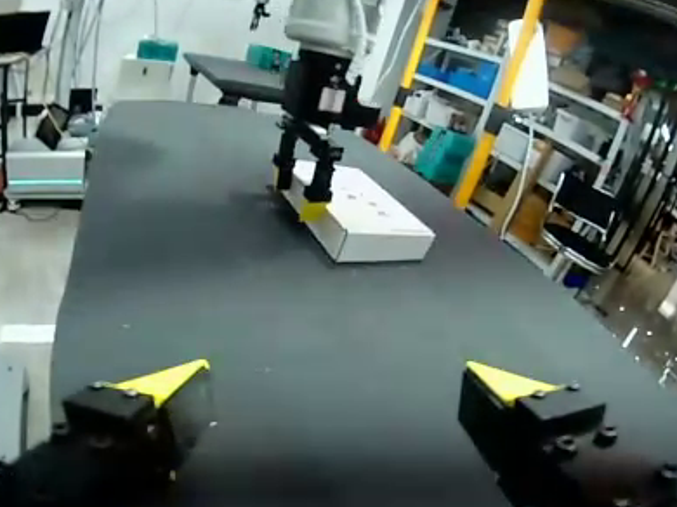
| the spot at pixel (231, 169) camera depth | 0.55 meters |
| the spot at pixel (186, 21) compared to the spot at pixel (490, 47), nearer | The spot at pixel (186, 21) |
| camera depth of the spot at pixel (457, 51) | 2.93 meters |
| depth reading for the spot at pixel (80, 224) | 0.31 meters |
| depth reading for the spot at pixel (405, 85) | 1.20 meters |
